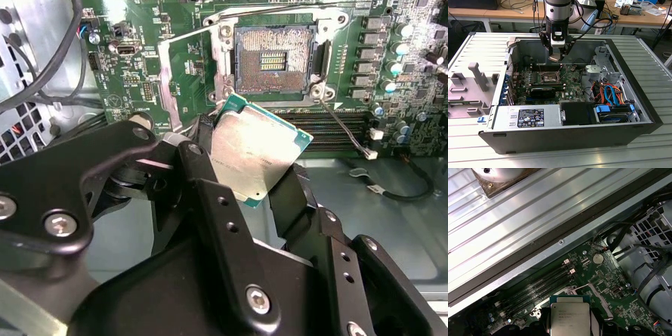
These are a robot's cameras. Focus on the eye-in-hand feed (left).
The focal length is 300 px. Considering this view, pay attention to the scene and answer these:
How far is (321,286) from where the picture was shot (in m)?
0.09

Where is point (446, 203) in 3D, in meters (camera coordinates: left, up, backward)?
(-0.170, -0.027, -0.224)

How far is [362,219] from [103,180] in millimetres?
194

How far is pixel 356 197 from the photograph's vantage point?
24.1 centimetres

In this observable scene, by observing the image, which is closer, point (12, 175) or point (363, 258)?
point (12, 175)

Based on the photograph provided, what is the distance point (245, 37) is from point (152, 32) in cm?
6.9

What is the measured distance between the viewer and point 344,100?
245mm

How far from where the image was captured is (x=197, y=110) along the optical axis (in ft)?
0.84

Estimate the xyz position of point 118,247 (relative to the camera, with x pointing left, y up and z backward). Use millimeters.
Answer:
(72, -54, -204)

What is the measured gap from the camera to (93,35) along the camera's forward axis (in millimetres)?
222

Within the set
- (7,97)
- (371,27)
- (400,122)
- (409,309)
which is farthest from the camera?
(400,122)

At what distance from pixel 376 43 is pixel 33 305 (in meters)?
0.25

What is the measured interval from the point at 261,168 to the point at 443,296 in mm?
133

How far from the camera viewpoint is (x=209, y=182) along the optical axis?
3.80 inches

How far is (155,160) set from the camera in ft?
0.36

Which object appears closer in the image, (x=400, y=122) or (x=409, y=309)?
(x=409, y=309)

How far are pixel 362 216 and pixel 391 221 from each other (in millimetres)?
19

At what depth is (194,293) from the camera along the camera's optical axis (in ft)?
0.22

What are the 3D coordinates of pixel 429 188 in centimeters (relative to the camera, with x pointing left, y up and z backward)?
(-16.4, -1.6, -23.4)

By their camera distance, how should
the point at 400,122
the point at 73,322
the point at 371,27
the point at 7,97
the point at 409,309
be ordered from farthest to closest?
the point at 400,122
the point at 371,27
the point at 7,97
the point at 409,309
the point at 73,322

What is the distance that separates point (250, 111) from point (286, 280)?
0.254 ft

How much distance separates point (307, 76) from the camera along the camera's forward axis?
0.23 meters
